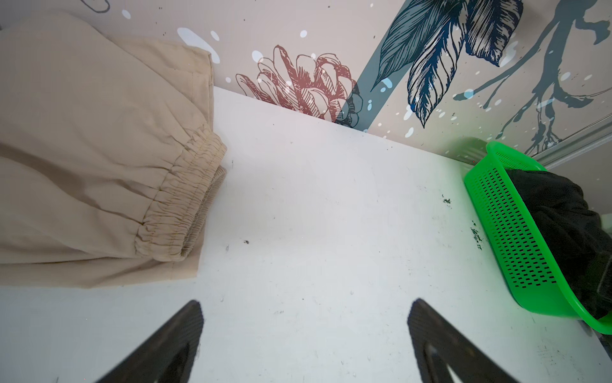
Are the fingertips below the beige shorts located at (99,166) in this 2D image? yes
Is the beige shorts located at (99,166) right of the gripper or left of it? left
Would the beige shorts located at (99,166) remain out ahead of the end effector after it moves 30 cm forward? no
